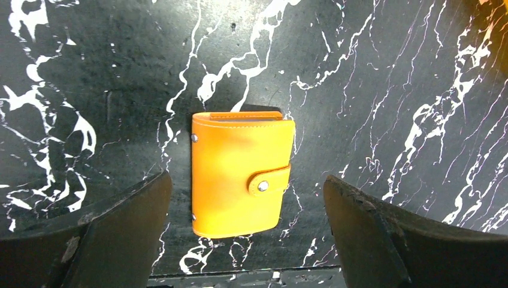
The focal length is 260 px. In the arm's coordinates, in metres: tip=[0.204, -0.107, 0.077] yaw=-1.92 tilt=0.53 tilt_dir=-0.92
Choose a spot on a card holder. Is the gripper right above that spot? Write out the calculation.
Card holder: at (242, 140)
Spot straight below the gripper: (228, 147)
Offset right in the picture ≈ 0.010 m
Offset up in the picture ≈ 0.005 m
Picture right, in the arm's axes = (cos(yaw), sin(yaw)) = (cos(-1.92), sin(-1.92)) = (-0.342, -0.940)
Picture up, in the arm's axes = (-sin(yaw), cos(yaw)) = (0.940, -0.342)
Move = offset right * picture right + offset up * picture up = 0.010 * (-0.342, -0.940) + 0.005 * (0.940, -0.342) = (0.001, -0.011) m
New position = tip + move = (0.204, -0.107) + (0.001, -0.011) = (0.205, -0.118) m
Distance to move = sqrt(0.001^2 + (-0.011)^2) = 0.011 m
Lined up (within 0.02 m)? 0.011 < 0.02, so yes
